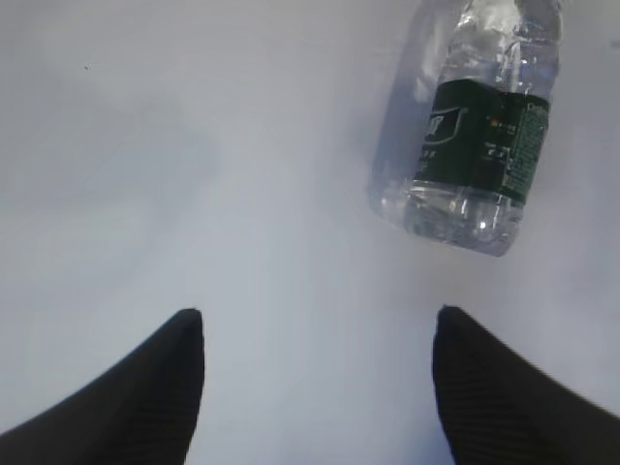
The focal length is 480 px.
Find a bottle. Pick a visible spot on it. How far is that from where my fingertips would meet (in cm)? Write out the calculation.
Where the fingertips would meet: pixel (319, 342), depth ≈ 12.0 cm
Bottle: pixel (468, 188), depth ≈ 23.7 cm
Forward = object depth - fingertip depth = 23.7 - 12.0 = 11.7 cm
Right of the fingertips ≈ 7.6 cm
Down from the fingertips ≈ -4.6 cm
Distance = √(forward² + right² + down²) = √(11.7² + 7.6² + (-4.6)²) = 14.7 cm
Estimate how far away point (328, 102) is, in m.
0.292
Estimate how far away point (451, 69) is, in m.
0.255
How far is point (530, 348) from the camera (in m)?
0.295
